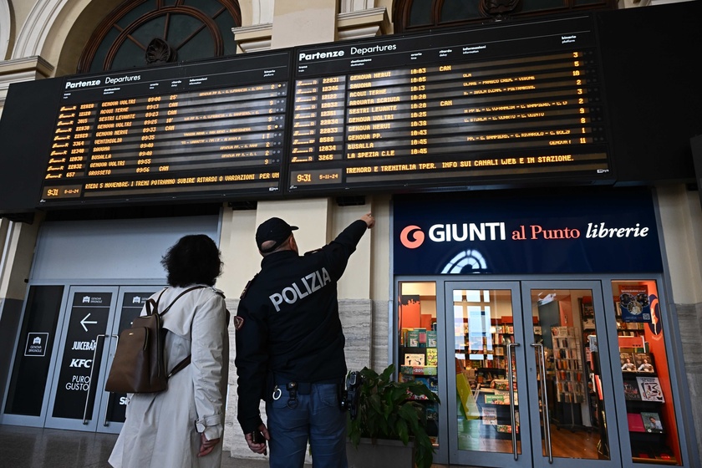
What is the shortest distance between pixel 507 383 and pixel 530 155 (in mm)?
2086

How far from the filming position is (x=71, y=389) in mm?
5332

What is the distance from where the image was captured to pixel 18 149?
535 cm

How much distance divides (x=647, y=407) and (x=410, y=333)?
2110mm

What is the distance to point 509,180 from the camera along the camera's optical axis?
12.8ft

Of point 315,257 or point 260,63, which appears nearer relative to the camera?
point 315,257

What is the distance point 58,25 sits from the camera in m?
6.43

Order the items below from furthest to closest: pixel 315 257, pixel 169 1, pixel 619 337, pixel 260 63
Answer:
1. pixel 169 1
2. pixel 260 63
3. pixel 619 337
4. pixel 315 257

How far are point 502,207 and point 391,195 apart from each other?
1.11m

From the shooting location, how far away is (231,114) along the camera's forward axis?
4.77 meters

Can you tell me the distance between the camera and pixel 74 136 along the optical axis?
5.18 m

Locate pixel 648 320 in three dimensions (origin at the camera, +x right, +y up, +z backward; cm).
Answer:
(267, -78, -406)

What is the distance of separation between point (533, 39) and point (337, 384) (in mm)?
3746

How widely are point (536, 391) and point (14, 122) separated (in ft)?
21.4

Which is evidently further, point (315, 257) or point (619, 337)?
point (619, 337)

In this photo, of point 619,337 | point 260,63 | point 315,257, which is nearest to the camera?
point 315,257

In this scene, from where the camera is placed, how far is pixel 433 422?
4234 millimetres

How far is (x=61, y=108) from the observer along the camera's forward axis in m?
5.38

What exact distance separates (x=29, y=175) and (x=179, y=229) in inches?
68.6

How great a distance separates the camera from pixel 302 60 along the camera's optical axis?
188 inches

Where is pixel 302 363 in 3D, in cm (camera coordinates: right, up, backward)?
(-22, -58, -203)

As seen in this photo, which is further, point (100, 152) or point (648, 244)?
point (100, 152)

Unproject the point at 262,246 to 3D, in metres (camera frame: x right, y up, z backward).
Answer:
(-0.43, -0.06, -2.23)
